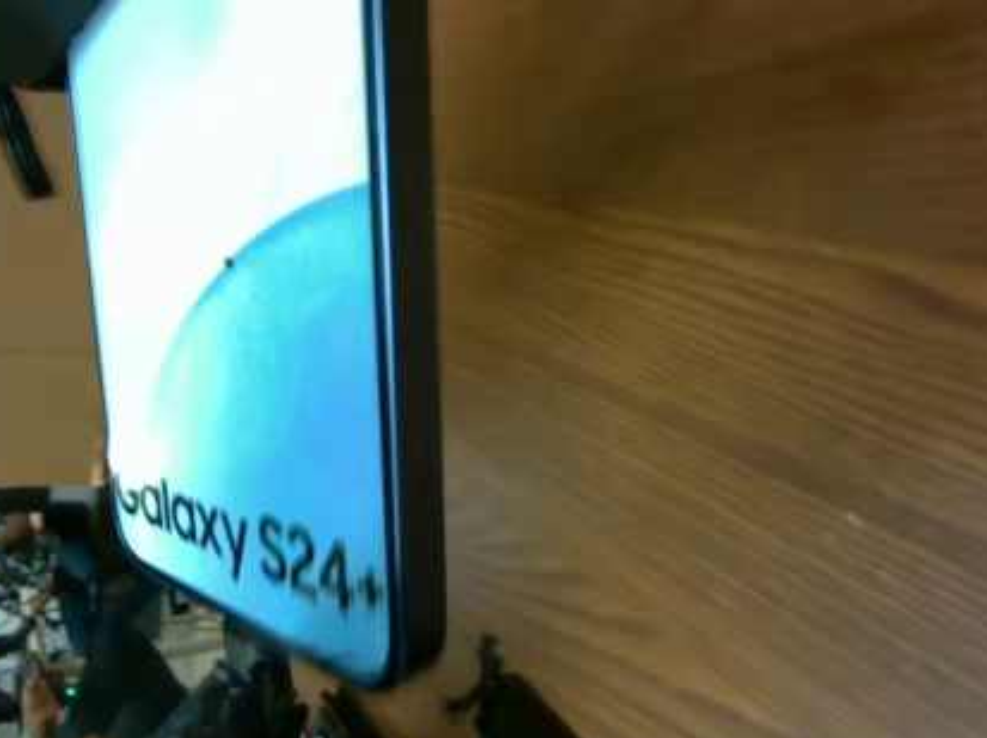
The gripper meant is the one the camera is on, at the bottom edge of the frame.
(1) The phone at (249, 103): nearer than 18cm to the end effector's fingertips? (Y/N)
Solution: Y
